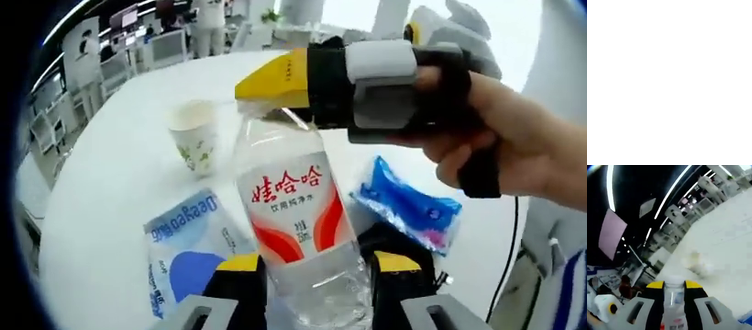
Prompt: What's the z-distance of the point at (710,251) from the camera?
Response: roughly 11.7 in

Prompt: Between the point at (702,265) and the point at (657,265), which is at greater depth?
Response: the point at (657,265)

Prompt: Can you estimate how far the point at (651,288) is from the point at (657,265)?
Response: roughly 80.9 in

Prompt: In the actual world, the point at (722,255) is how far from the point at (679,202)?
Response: roughly 143.3 in

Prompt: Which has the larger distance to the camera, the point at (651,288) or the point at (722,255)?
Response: the point at (722,255)

